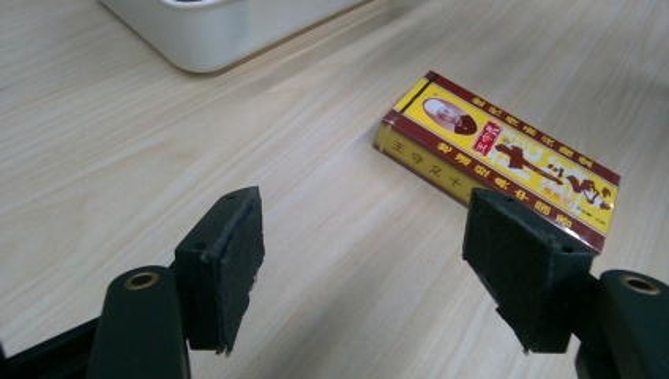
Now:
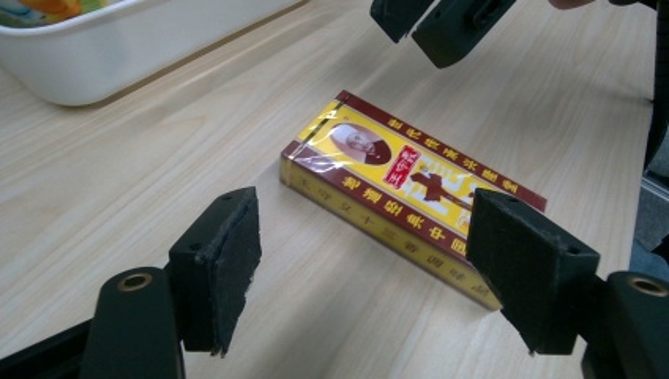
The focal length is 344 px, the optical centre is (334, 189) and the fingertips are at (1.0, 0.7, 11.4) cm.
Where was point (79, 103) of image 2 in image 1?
[202, 70]
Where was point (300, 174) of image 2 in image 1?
[397, 139]
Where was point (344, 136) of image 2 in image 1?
[435, 109]
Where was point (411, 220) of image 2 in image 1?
[497, 182]
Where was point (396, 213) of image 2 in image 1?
[485, 176]
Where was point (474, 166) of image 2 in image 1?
[551, 142]
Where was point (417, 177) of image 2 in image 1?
[501, 148]
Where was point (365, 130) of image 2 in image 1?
[452, 105]
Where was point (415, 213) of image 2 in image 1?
[501, 177]
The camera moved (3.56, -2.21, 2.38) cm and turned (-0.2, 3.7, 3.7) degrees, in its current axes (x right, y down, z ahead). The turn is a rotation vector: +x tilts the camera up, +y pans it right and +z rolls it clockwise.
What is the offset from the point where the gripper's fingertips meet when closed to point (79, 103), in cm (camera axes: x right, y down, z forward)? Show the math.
Match in image 1: (202, 70)
Lens distortion: small
With the camera's turn undone = (202, 70) rotated by (0.2, -3.7, -3.7) degrees = (168, 75)
Shift in x = 168 - 79 = 89 px
Pixels from centre = 168 - 334 = -166 px
Depth = (focal length * move right - pixels from centre * move ahead) / shift = (344 * 3.56 - (-166) * 2.38) / 89 = (1224.64 - (-395.08)) / 89 = 1619.72 / 89 = 18.2 cm
Right of the camera ≈ -13.7 cm
Down from the camera ≈ -4.6 cm
Offset = (right, down, depth) - fingertips = (-13.7, -4.6, 18.2) - (1.0, 0.7, 11.4) = (-14.7, -5.3, 6.8) cm
Would the fingertips close on that exact spot? no
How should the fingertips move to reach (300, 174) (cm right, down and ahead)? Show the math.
Match in image 1: (397, 139)
Lens distortion: small
With the camera's turn undone = (397, 139) rotated by (0.2, -3.7, -3.7) degrees = (371, 135)
Shift in x = 371 - 300 = 71 px
Pixels from centre = 371 - 334 = 37 px
Depth = (focal length * move right - pixels from centre * move ahead) / shift = (344 * 3.56 - 37 * 2.38) / 71 = (1224.64 - 88.06) / 71 = 1136.58 / 71 = 16.0 cm
Right of the camera = (x - centre x) * depth / focal length = (300 - 334) * 16.0 / 344 = -1.6 cm
Down from the camera = (y - centre y) * depth / focal length = (174 - 189) * 16.0 / 344 = -0.7 cm
Offset = (right, down, depth) - fingertips = (-1.6, -0.7, 16.0) - (1.0, 0.7, 11.4) = (-2.6, -1.4, 4.6) cm
Would the fingertips close on that exact spot? no
